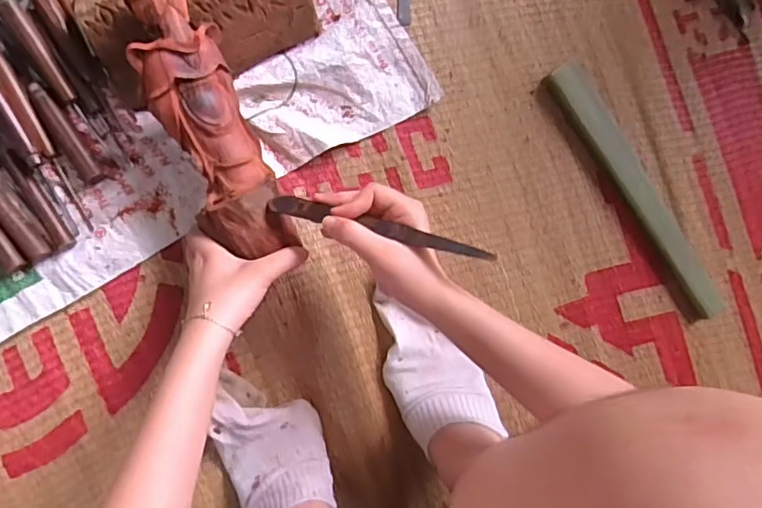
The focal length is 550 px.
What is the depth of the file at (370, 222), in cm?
45.6
